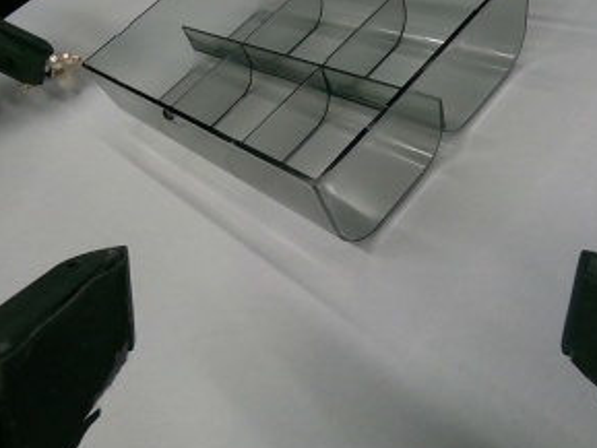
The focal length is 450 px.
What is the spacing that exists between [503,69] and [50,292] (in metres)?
0.19

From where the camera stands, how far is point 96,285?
7.1cm

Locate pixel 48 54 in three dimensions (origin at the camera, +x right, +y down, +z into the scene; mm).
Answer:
(-172, -117, 308)

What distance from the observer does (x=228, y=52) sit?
25.3 centimetres

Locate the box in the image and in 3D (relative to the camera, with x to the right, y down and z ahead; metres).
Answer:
(319, 93), at (0.010, -0.063, 0.219)

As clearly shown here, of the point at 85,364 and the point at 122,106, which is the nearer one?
the point at 85,364

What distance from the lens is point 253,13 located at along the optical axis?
0.30m

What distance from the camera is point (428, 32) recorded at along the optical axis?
0.23 metres

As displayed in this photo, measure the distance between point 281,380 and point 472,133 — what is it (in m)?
0.12

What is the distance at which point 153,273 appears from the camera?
20.0cm

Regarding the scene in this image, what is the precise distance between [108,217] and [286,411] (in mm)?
145

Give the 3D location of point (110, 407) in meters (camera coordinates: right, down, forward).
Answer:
(-0.071, 0.069, 0.168)

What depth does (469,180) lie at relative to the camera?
0.555ft

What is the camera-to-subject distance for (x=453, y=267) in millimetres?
152

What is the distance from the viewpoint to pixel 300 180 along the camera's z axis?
5.40 inches

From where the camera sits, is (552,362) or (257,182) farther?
(257,182)

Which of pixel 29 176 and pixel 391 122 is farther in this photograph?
pixel 29 176

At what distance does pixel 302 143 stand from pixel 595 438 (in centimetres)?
15.4
